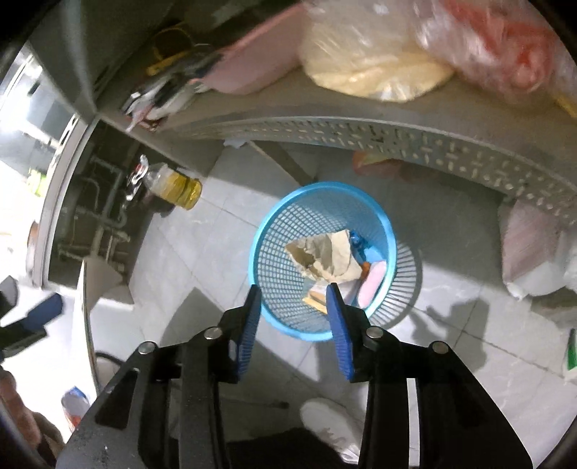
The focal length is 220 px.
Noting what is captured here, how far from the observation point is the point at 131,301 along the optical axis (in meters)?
1.120

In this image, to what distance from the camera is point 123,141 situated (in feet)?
3.064

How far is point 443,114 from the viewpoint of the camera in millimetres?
123

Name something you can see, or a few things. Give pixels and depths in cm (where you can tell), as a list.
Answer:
- crumpled cloth [326,258]
- blue basket [267,231]: 41.7 cm

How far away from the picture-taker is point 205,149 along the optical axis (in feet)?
2.998

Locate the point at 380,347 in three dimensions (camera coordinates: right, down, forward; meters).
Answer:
(0.030, 0.037, 0.068)

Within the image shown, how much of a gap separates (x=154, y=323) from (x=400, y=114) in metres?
1.235

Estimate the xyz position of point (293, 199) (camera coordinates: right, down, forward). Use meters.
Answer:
(-0.003, -0.076, 0.402)

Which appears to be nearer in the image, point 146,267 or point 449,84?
point 449,84

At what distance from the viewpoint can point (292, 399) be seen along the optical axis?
0.467m

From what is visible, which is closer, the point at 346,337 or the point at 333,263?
the point at 346,337

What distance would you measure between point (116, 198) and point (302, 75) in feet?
4.599

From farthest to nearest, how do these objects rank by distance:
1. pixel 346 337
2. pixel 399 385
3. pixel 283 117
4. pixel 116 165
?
pixel 116 165 → pixel 283 117 → pixel 346 337 → pixel 399 385

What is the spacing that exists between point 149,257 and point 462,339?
145.9 cm

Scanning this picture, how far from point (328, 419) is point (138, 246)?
154.1cm

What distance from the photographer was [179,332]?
2.574 feet

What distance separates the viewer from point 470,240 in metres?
0.364

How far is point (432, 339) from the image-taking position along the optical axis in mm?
354
